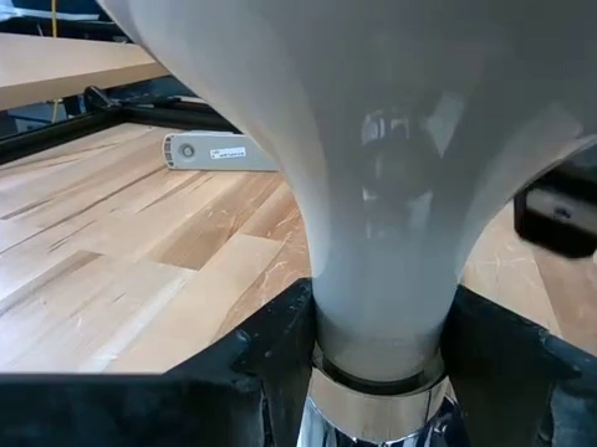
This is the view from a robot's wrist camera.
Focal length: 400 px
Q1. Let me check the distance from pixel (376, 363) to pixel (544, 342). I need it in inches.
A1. About 1.3 in apart.

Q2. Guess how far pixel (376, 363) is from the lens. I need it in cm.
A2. It's roughly 8.2 cm from the lens.

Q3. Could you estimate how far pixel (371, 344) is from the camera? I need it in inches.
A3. It's roughly 3.2 in from the lens.

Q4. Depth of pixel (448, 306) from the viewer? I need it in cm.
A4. 8.3 cm or so.

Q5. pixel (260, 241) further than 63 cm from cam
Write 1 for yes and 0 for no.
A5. 0

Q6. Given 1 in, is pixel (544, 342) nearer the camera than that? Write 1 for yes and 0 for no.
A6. 0

